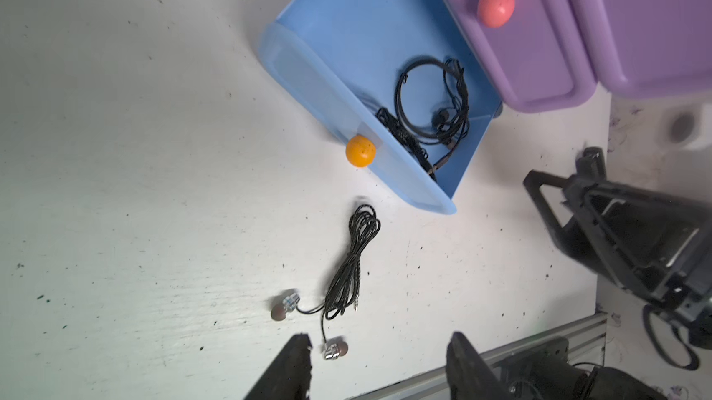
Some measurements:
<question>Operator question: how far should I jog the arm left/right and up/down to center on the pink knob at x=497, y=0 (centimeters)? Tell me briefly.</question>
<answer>7.7 cm to the right and 10.7 cm up, then it's aligned.</answer>
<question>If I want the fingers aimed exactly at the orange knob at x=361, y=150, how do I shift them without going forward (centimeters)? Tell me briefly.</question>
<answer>Slide 1.4 cm to the left and 1.6 cm up.</answer>
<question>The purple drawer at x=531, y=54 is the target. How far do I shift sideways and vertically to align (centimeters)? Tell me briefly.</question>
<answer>Roughly 11.3 cm to the right and 7.6 cm up.</answer>
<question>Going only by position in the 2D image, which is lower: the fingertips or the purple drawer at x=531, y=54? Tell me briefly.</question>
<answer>The fingertips are lower in the 2D image.</answer>
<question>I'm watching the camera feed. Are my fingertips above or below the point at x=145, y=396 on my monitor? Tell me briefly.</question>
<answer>In the image, the fingertips are above the point at x=145, y=396.</answer>
